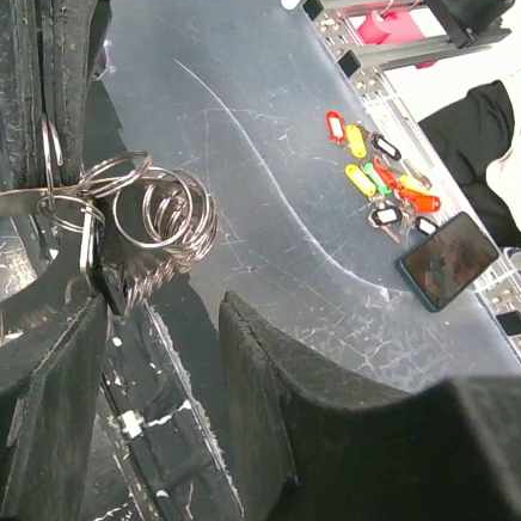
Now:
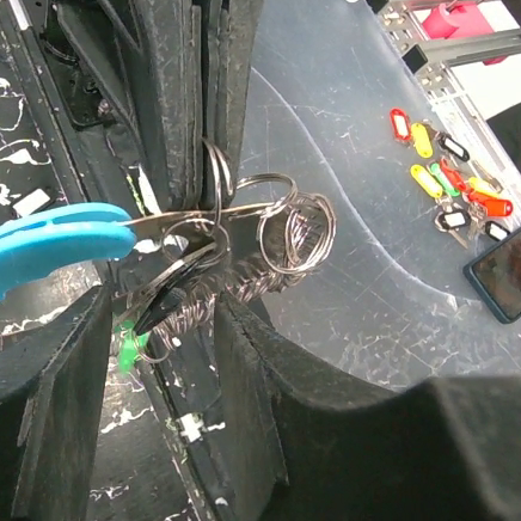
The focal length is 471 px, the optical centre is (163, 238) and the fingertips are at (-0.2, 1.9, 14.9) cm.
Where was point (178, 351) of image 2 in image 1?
[119, 351]
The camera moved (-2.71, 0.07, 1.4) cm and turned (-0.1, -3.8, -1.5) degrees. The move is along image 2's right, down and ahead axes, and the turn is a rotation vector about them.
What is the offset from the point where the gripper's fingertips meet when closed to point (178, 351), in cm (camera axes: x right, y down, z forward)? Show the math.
Same point in image 1: (119, 351)
Lens distortion: small
Without the rotation = (119, 351) rotated by (0.1, 3.8, 1.5) degrees = (147, 349)
Shift in x = 147 - 178 = -31 px
Pixels from centre = 147 - 163 = -16 px
Depth = (focal length · move right - pixels from centre · move ahead) / shift = (471 · (-2.71) - (-16) · 1.4) / (-31) = (-1276.41 - (-22.4)) / (-31) = -1254.01 / (-31) = 40.5 cm
Right of the camera = (x - centre x) · depth / focal length = (178 - 163) · 40.5 / 471 = 1.3 cm
Down from the camera = (y - centre y) · depth / focal length = (351 - 238) · 40.5 / 471 = 9.7 cm
From the fingertips = (right, down, depth) - fingertips = (1.3, 9.7, 40.5) - (-0.2, 1.9, 14.9) = (1.5, 7.8, 25.6) cm
Between the fingers? no
